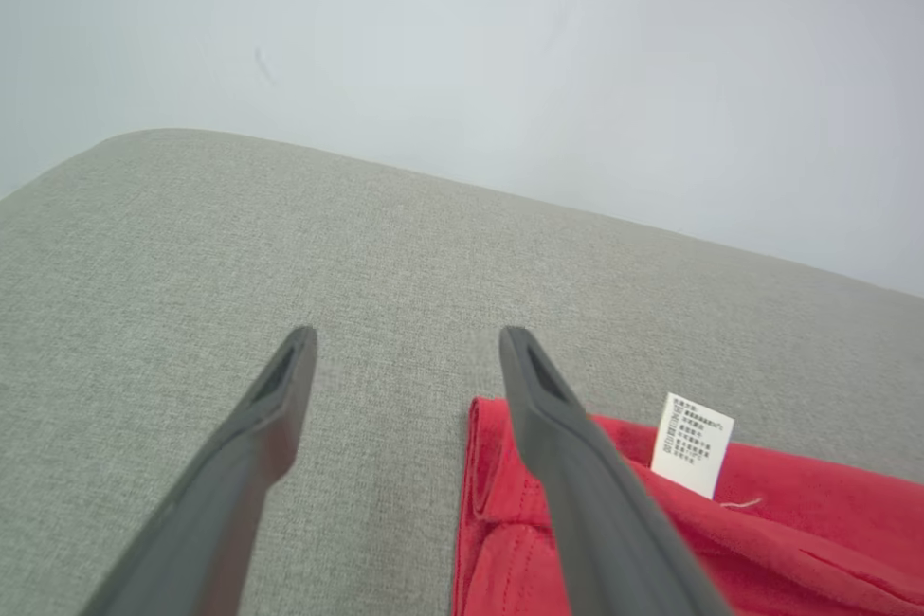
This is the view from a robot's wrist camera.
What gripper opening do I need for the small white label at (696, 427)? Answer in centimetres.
Approx. 2.5cm
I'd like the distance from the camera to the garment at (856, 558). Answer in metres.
Approx. 0.157m
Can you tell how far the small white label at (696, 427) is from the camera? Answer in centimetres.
Approx. 16.5cm
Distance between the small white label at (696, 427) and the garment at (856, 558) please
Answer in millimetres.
Approx. 74mm
